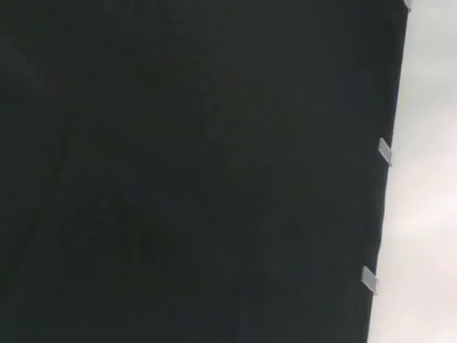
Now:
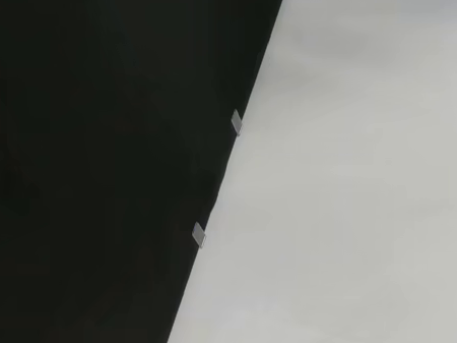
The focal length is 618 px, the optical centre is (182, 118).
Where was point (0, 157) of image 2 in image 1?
[135, 219]
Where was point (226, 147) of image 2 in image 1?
[380, 179]
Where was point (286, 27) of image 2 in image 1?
[419, 41]
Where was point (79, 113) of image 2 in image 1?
[208, 164]
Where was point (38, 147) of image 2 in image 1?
[171, 204]
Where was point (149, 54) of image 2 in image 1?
[270, 93]
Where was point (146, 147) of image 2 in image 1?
[288, 190]
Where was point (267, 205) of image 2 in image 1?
[442, 235]
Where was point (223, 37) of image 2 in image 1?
[349, 63]
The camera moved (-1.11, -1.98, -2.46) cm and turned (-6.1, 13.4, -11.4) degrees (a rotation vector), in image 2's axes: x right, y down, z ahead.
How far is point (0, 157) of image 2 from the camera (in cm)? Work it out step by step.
In image 1: (135, 219)
Lens distortion: small
With the camera's turn undone = (135, 219) rotated by (6.1, -13.4, 11.4) degrees = (-27, 129)
Shift in y = 129 - 157 = -28 px
Pixels from centre = 129 - 118 = 11 px
Depth = (focal length * move down - pixels from centre * move ahead) / shift = (618 * (-1.98) - 11 * (-2.46)) / (-28) = (-1223.64 - (-27.06)) / (-28) = -1196.58 / (-28) = 42.7 cm
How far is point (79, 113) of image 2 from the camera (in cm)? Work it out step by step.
In image 1: (208, 164)
Lens distortion: small
With the camera's turn undone = (208, 164) rotated by (6.1, -13.4, 11.4) degrees = (60, 88)
Shift in y = 88 - 113 = -25 px
Pixels from centre = 88 - 118 = -30 px
Depth = (focal length * move down - pixels from centre * move ahead) / shift = (618 * (-1.98) - (-30) * (-2.46)) / (-25) = (-1223.64 - 73.8) / (-25) = -1297.44 / (-25) = 51.9 cm
